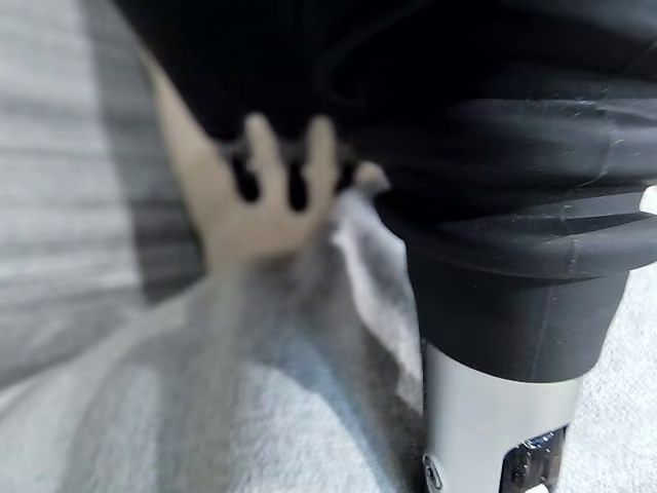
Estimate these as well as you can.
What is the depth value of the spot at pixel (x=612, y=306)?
7.2 centimeters
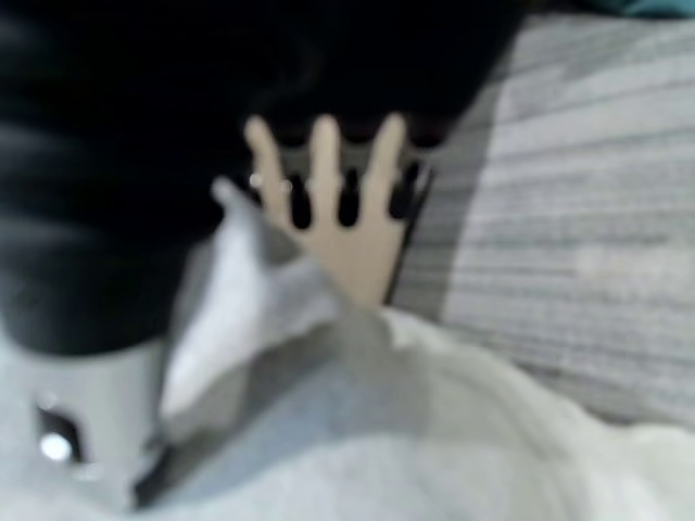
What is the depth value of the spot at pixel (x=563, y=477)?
12.7 centimeters
